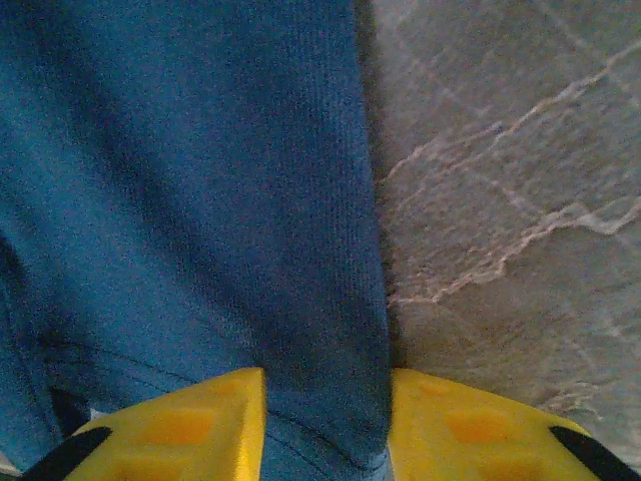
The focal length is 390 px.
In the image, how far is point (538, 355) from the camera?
84mm

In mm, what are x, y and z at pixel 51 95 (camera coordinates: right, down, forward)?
(-65, -33, 92)

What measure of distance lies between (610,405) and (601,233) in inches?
1.65

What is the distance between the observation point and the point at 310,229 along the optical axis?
3.37 inches

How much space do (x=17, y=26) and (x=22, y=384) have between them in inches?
4.79

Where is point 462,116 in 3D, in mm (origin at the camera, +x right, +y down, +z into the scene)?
(24, -21, 67)

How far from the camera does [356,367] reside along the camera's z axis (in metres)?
0.10

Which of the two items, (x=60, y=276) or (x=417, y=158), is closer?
(x=417, y=158)

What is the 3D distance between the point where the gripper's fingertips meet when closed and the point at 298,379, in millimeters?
16

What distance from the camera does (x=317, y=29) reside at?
2.62 inches

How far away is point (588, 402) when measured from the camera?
0.279ft

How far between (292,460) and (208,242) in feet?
0.24

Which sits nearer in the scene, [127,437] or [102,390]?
[127,437]

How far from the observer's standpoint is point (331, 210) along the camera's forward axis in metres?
0.08

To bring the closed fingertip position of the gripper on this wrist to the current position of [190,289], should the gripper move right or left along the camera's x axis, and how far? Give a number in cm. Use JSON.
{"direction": "left", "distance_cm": 3.7}

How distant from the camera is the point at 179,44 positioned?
0.08m

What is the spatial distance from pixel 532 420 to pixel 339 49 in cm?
7.1

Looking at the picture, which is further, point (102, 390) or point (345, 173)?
point (102, 390)

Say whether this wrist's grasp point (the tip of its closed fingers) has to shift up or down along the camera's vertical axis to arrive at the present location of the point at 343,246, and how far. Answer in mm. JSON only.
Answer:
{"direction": "up", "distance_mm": 33}

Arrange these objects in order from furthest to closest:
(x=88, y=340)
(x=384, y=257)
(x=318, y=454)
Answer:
(x=88, y=340), (x=318, y=454), (x=384, y=257)

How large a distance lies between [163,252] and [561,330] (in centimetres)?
9.5

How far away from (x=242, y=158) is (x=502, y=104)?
0.168 ft

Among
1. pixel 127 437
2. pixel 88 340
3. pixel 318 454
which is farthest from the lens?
pixel 88 340

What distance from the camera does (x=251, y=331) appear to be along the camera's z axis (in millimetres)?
106

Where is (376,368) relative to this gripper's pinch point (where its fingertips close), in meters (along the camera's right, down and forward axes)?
(0.012, -0.004, 0.001)

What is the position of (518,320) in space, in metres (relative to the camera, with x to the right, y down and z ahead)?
(0.041, 0.017, 0.082)

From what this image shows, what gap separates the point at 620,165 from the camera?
0.206 feet
